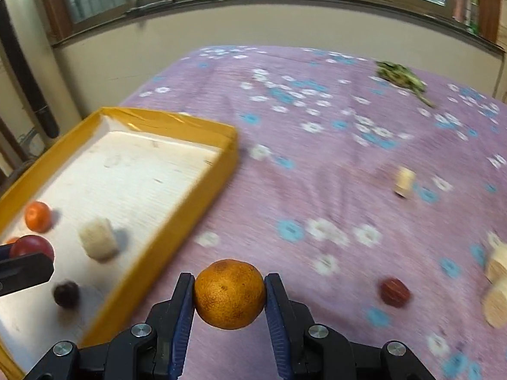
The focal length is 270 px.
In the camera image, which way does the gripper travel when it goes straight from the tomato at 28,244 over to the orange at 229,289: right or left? Right
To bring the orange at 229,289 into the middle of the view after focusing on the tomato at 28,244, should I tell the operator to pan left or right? Right
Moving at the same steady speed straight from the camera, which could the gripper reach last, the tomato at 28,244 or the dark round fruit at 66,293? The dark round fruit
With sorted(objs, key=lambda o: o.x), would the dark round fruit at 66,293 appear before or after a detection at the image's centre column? Before
